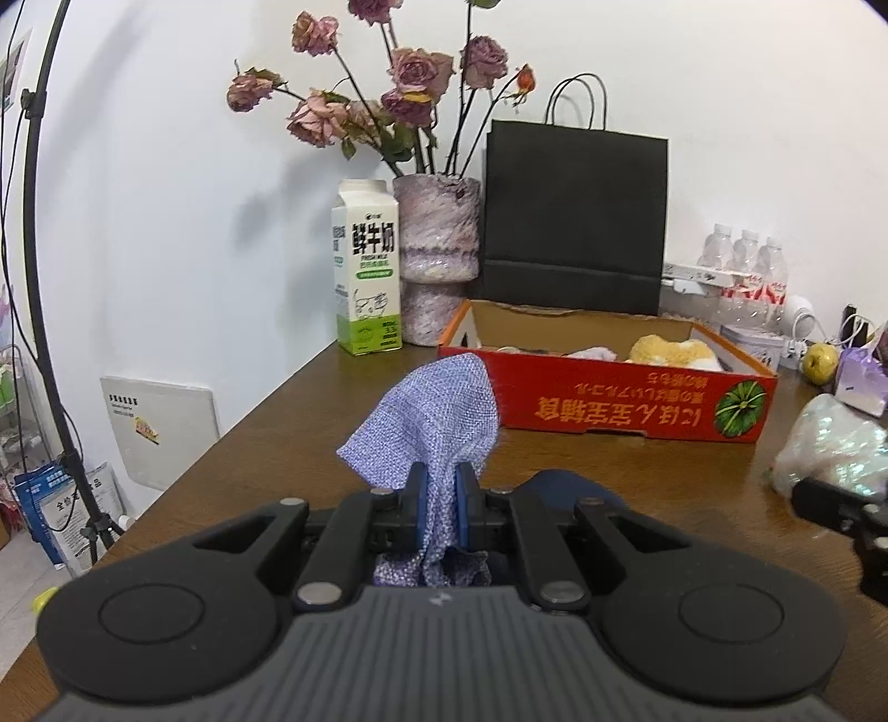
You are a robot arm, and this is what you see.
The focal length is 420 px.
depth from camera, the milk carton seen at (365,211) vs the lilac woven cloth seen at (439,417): farther
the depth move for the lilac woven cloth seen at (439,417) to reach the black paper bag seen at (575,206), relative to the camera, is farther
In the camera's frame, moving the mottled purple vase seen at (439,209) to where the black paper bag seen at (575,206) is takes 7.2 inches to the right, 0.3 inches up and 0.4 inches back.
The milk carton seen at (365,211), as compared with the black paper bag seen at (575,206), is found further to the left in the image.
